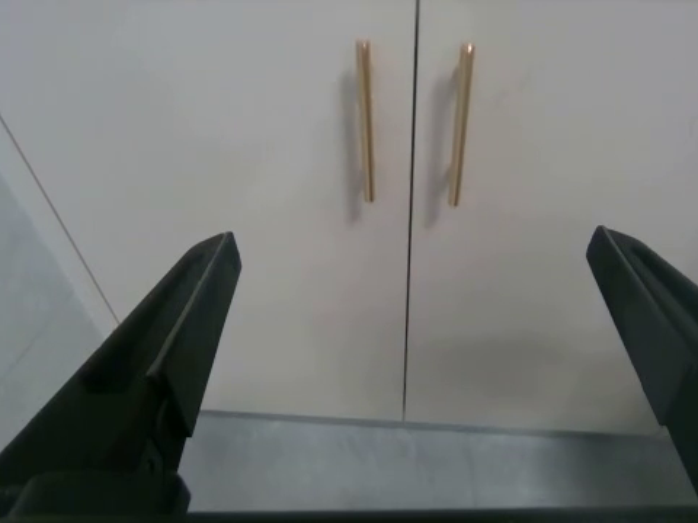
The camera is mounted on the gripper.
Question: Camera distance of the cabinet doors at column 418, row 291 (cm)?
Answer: 54.6

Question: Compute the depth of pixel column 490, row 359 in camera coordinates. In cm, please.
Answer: 62.4

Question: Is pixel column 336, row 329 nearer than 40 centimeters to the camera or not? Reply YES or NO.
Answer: NO

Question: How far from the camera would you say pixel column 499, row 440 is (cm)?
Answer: 84.0

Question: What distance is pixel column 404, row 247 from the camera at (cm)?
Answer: 50.3

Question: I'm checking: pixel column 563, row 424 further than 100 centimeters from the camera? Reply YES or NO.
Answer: NO

